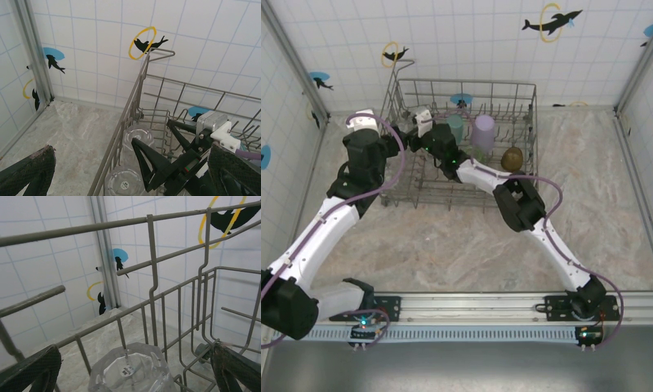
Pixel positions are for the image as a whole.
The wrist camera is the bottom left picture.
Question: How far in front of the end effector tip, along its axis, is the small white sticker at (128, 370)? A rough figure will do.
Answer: 2 cm

